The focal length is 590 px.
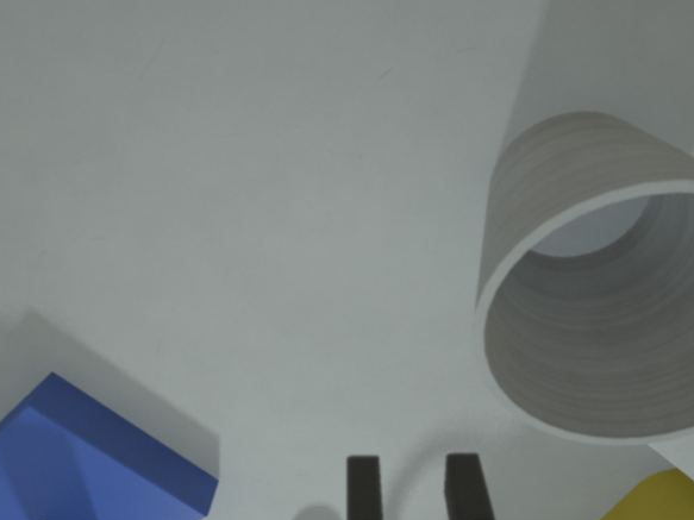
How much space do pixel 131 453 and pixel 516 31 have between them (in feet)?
0.85

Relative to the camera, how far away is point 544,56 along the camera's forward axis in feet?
0.63

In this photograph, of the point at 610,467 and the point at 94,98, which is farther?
the point at 610,467

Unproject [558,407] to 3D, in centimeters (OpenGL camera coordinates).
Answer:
(6.3, -4.4, -17.5)

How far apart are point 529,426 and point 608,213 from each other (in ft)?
0.39

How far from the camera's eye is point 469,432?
29.0cm

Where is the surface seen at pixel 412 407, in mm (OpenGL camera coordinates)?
(31, -71, -285)

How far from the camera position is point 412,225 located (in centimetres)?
23.1

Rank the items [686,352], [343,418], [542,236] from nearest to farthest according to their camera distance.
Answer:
[542,236], [686,352], [343,418]

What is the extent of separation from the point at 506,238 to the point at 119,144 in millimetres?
151

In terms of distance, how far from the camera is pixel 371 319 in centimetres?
25.8

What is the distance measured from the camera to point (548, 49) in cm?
19.1

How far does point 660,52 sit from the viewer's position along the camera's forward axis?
18.8cm

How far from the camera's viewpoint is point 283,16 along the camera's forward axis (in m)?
0.19

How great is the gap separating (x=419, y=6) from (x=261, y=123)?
0.221ft

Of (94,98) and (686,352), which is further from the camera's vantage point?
(94,98)

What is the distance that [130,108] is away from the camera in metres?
0.21
